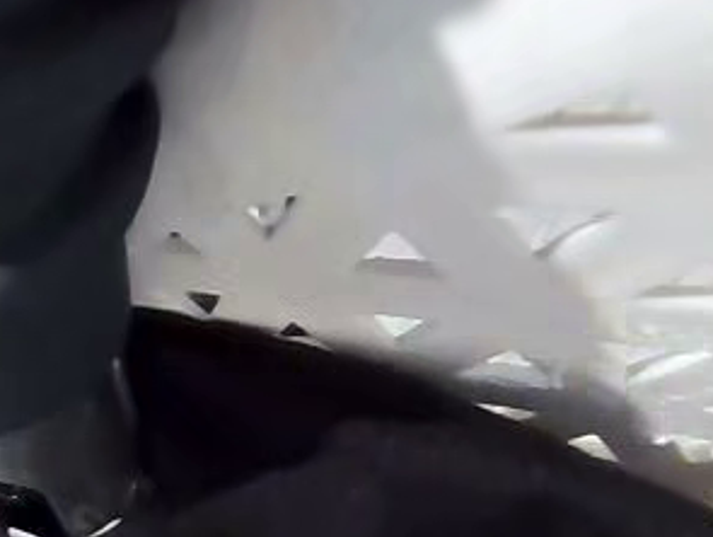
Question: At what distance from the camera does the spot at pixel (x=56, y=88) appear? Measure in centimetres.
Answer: 5 cm

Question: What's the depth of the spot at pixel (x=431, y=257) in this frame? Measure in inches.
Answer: 3 in

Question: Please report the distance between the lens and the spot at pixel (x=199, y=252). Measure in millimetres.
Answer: 85 mm

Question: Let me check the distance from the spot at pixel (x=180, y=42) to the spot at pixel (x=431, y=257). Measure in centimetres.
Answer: 3 cm

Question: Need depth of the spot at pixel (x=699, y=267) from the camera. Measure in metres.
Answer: 0.07 m

